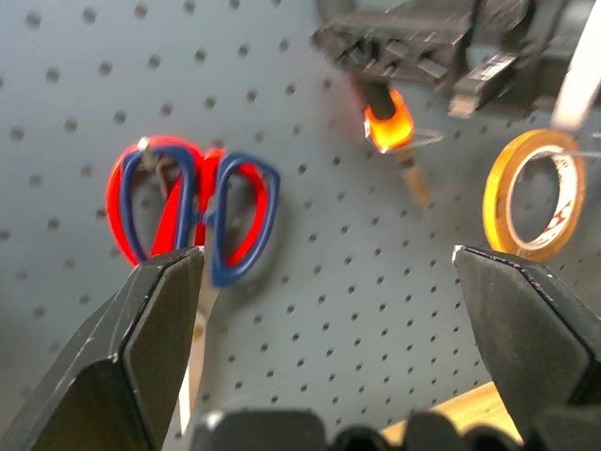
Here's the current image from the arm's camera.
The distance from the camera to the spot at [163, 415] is 7.4 cm.
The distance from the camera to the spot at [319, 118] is 23.5 cm.
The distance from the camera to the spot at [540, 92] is 12.2 cm.
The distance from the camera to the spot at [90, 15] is 18.4 cm.
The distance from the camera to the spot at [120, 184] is 19.5 cm.
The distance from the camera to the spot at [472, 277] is 9.9 cm.
